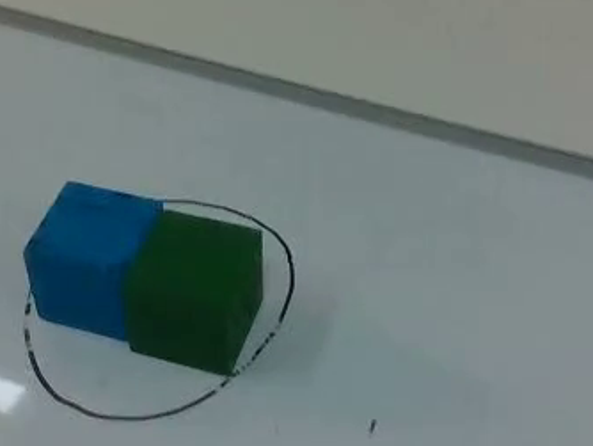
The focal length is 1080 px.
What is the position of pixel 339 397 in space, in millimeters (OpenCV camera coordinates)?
(19, 76, 474)

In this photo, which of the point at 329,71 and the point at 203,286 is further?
the point at 329,71

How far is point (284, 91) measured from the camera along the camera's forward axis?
63.5 cm

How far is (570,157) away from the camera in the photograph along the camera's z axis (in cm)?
59.6

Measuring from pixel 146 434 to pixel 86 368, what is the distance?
47 mm

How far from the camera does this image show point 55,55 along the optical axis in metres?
0.658

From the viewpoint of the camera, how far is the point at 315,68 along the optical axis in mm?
653

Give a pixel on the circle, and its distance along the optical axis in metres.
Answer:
[91, 413], 0.463 metres

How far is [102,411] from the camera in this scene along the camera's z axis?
0.464 metres

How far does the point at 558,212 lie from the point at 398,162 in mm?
87

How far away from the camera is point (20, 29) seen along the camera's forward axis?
2.223 ft

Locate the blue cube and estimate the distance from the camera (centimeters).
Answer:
(86, 258), 46.4 centimeters

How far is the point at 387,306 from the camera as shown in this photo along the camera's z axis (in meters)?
0.514

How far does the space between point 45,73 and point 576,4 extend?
334 millimetres

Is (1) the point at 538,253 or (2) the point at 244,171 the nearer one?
(1) the point at 538,253

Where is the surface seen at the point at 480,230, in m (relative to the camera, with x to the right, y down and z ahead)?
(0.092, 0.004, 0.553)

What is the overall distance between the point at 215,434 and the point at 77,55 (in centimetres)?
29.6

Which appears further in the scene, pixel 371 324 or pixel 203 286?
pixel 371 324

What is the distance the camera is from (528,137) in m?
0.609
